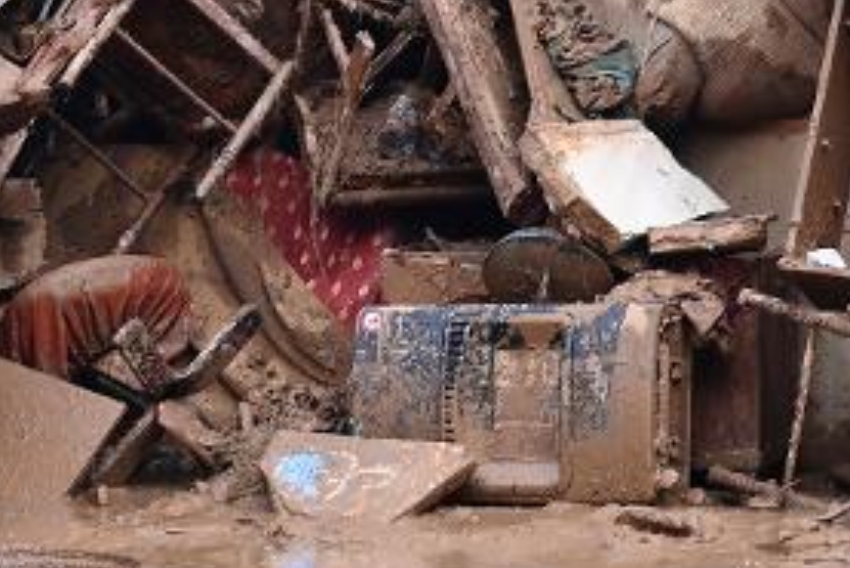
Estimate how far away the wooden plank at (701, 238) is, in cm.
1039.1
